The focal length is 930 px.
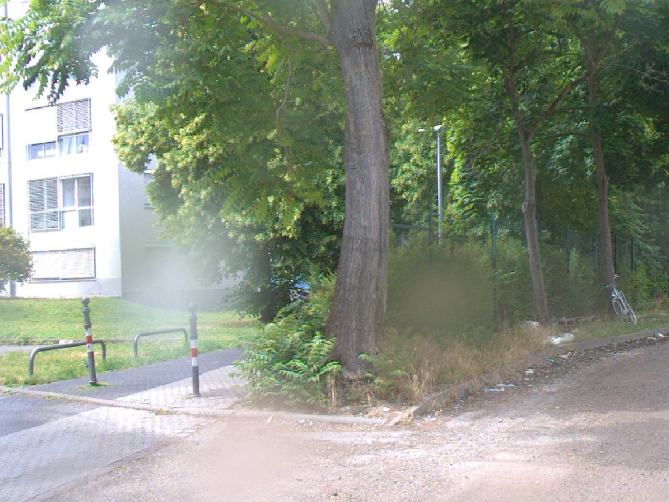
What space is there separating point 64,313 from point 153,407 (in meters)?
23.9

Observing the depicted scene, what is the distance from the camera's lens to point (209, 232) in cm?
2549

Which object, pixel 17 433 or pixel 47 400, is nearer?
pixel 17 433

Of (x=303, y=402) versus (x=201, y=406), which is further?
(x=201, y=406)

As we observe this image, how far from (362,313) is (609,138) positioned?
33.2ft

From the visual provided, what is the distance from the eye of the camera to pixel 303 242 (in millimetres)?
25107

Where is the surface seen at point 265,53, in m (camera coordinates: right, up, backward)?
(-0.80, 2.22, -11.15)

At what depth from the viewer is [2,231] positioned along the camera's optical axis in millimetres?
39237

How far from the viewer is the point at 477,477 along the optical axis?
21.7ft

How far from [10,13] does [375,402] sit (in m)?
5.80

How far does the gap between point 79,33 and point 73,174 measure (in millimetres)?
33232

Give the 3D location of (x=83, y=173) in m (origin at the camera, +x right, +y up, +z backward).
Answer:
(-10.84, 3.21, -41.62)

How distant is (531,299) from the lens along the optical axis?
55.5ft

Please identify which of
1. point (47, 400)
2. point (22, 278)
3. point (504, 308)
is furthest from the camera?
point (22, 278)

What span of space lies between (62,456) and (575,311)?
1354cm

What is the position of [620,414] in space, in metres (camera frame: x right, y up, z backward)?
(2.80, -1.53, -8.93)

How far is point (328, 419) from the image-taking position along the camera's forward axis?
879 centimetres

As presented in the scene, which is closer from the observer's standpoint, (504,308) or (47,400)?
(47,400)

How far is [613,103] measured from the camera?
817 inches

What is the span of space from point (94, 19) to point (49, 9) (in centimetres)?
46

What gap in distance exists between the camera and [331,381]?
9.44 meters

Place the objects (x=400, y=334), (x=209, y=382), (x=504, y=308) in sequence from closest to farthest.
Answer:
1. (x=400, y=334)
2. (x=209, y=382)
3. (x=504, y=308)

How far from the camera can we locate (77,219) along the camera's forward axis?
42210mm
